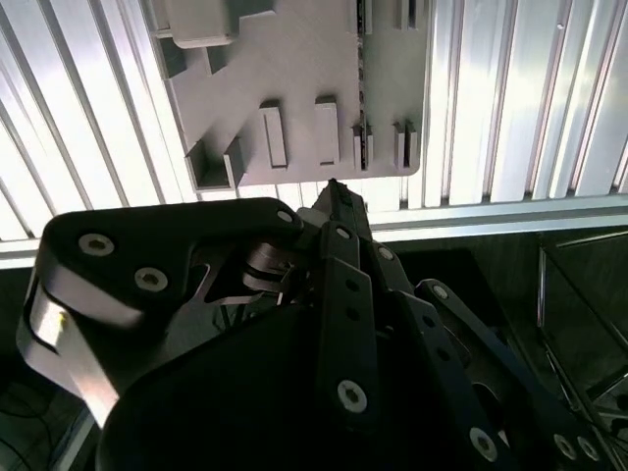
20 cm: is point <385, 159> farther than that from the camera? True or false? true
How far is point <373, 401> from where the picture was taken? 6.6 cm
Camera-to-point <505, 447> range? 6.7 cm
camera to point <361, 111> distance pls 32.4 cm
